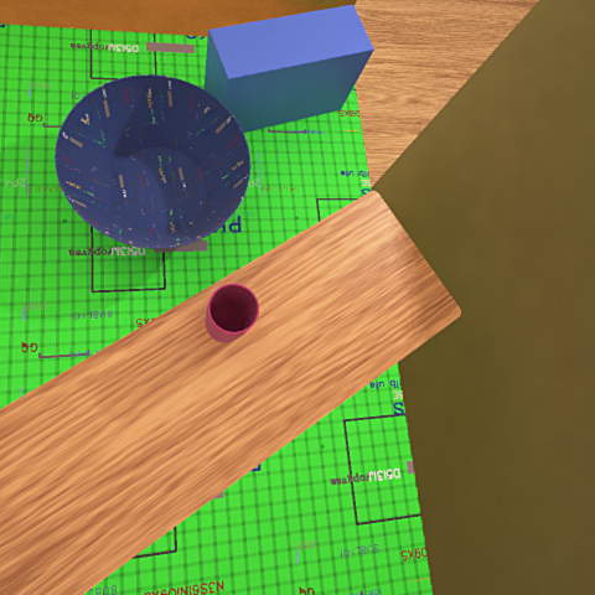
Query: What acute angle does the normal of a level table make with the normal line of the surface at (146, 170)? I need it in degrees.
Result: Roughly 0°.
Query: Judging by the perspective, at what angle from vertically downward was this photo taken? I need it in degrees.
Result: Roughly 20°.
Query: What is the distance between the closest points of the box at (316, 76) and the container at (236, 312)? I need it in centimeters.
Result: Roughly 24cm.
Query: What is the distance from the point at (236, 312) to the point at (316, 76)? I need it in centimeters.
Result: Roughly 33cm.
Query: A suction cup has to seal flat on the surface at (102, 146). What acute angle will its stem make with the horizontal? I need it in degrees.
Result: Roughly 35°.
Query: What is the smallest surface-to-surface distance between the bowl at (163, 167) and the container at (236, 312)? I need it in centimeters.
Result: Roughly 6cm.
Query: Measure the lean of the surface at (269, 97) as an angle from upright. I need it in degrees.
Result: Roughly 0°.
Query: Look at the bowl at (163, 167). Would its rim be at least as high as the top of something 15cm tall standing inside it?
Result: No.
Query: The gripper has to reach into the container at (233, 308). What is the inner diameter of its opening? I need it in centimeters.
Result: Roughly 5cm.
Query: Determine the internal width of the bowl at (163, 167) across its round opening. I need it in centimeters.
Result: Roughly 22cm.
